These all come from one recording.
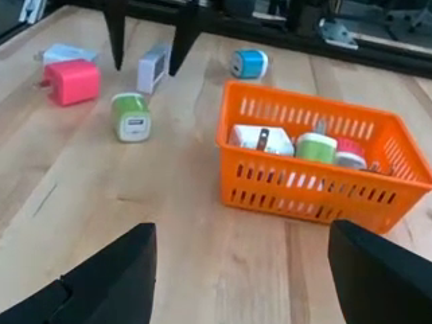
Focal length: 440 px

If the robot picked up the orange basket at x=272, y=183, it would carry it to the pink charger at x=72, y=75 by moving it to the left in the frame.
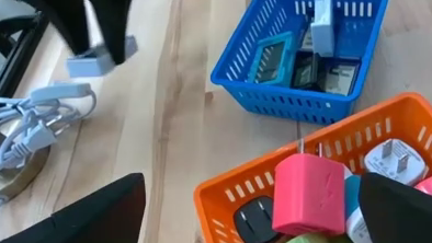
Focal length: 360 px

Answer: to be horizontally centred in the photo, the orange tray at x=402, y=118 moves left.
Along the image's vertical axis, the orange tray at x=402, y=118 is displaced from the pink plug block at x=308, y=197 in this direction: up.
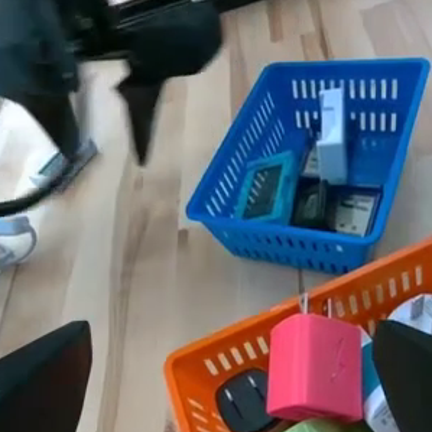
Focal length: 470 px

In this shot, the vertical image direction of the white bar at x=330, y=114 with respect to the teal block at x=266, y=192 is up.
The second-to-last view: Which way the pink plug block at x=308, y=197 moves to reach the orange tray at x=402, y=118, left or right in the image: right.
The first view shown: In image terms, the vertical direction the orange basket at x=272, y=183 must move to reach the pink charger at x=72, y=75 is up.
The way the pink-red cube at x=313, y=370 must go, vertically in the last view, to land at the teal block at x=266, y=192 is up.
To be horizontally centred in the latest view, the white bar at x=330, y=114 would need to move left.
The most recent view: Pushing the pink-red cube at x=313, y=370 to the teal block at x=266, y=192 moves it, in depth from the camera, farther
